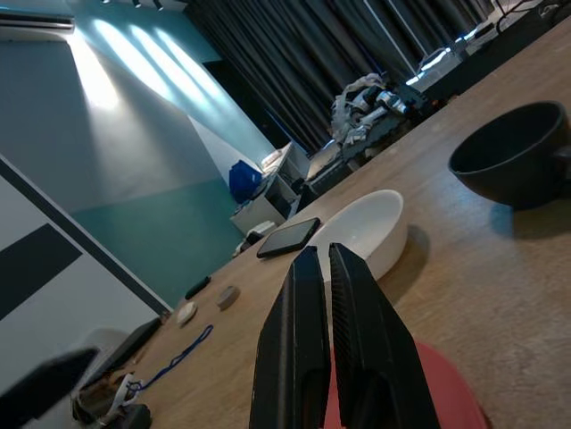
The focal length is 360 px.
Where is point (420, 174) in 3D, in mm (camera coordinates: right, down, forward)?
(203, -63, 556)

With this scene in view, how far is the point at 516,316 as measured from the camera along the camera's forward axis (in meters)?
0.259

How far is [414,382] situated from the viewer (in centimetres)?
6.4

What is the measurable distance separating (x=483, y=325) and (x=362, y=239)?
8.29 inches

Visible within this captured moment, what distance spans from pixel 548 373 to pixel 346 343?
0.212 m

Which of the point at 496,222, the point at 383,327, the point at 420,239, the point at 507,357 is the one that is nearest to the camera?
the point at 383,327

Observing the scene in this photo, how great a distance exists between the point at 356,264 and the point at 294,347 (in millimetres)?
31

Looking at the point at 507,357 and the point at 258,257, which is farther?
the point at 258,257

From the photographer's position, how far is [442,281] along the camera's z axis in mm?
338

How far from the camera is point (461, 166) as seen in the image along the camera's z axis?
1.192 ft

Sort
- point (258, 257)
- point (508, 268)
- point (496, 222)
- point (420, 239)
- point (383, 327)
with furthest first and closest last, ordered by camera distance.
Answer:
point (258, 257) → point (420, 239) → point (496, 222) → point (508, 268) → point (383, 327)

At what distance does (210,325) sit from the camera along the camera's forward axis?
2.242 ft

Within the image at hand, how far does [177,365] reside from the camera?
656mm

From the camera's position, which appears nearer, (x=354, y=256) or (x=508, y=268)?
(x=354, y=256)

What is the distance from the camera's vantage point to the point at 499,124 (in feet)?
1.196

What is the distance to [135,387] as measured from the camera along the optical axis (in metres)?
0.691

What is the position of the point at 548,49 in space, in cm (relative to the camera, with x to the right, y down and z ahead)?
(42.5, -27.3, 59.7)

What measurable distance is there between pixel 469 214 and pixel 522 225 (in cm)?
6.7

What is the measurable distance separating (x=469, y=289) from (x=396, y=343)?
0.275 meters

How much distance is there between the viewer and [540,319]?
0.808 ft

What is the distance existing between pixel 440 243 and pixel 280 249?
373 millimetres

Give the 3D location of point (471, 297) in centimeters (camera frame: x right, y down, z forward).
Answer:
(15.1, 6.6, 30.1)
